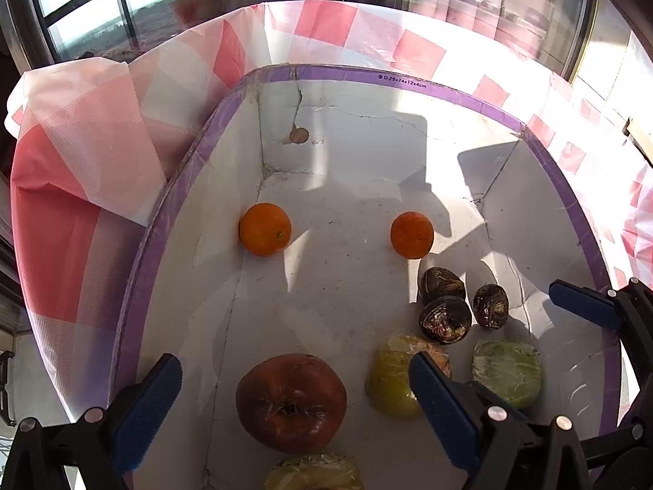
Which is narrower when measured in real life, the dark red apple or the orange at (265, 228)?
a) the dark red apple b) the orange
=> b)
To get to the dark red apple, does the orange at (265, 228) need to travel up or down in the frame?
a) up b) down
=> b)
Horizontal position check: is the orange at (265, 228) right or left of the dark round fruit at (491, 298) in the image?
a) left b) right
=> a)
To get the dark round fruit at (491, 298) onto the dark red apple, is the required image direction down or up?
a) down b) up
=> a)
